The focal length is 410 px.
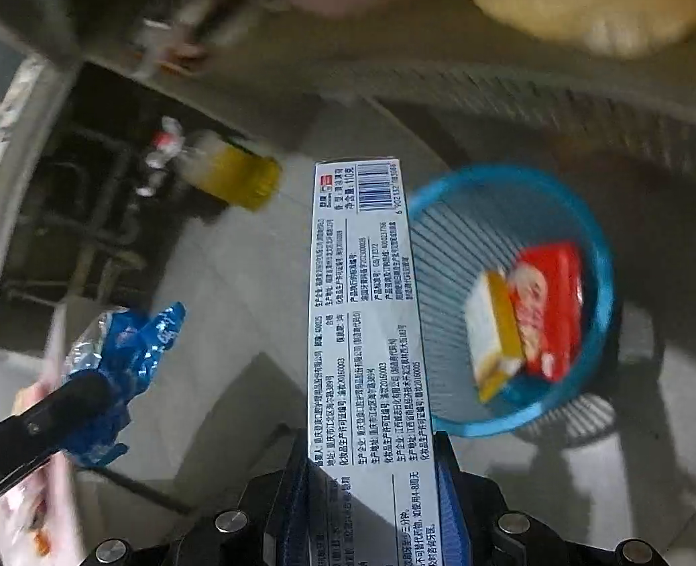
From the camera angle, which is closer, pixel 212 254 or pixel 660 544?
pixel 660 544

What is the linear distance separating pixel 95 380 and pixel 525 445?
0.49 m

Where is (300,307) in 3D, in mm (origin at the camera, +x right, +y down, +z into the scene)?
(-98, 49, 858)

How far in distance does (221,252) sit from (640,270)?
108.1 centimetres

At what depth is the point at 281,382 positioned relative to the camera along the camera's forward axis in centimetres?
82.0

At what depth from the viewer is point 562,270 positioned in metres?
0.35

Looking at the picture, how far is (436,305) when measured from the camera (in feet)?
1.58

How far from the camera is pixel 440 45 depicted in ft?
0.81

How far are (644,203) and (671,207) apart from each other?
0.04 meters

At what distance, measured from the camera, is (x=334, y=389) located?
0.10 metres

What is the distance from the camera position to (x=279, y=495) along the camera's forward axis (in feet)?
0.27

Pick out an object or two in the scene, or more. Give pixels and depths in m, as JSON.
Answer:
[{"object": "blue basket", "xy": [601, 253], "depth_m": 0.265}]

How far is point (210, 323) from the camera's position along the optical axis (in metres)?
1.11

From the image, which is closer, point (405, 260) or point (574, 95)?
point (405, 260)

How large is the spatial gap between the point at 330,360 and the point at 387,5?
345mm

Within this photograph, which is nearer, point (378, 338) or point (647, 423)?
point (378, 338)

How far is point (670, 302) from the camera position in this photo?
0.38m

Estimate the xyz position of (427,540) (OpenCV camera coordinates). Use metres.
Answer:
(0.018, 0.060, 0.082)
